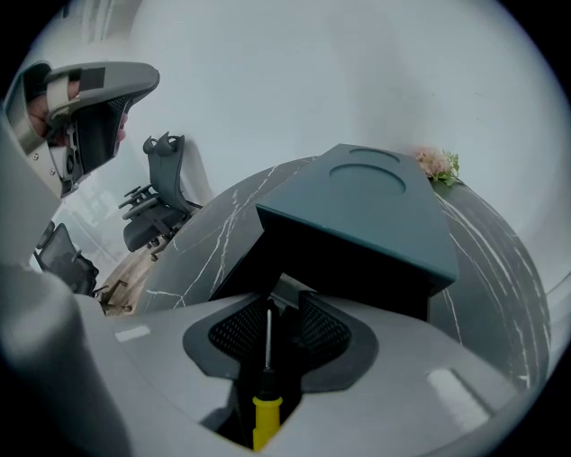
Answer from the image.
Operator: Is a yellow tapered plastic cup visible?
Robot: no
